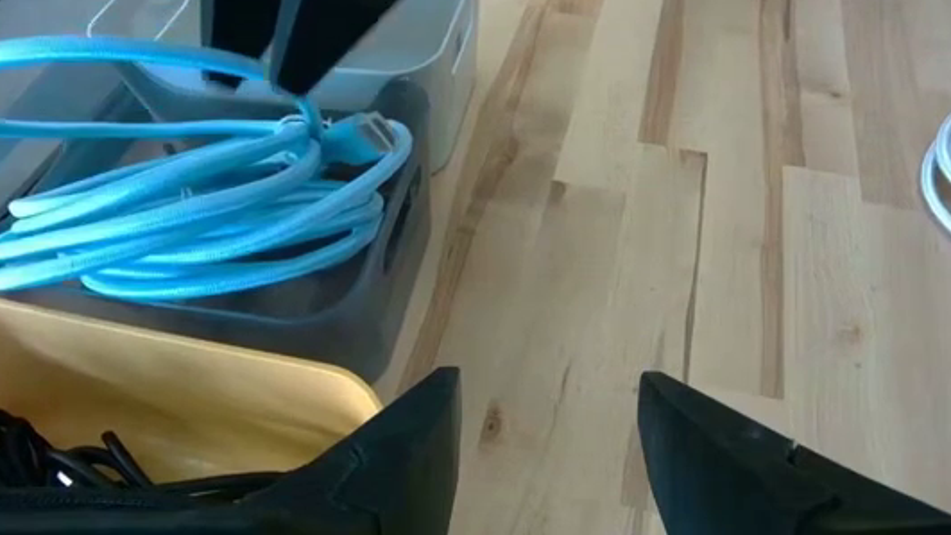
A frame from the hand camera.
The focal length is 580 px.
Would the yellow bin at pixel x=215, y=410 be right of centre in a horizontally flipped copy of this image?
Yes
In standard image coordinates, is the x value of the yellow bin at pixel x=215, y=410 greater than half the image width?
No
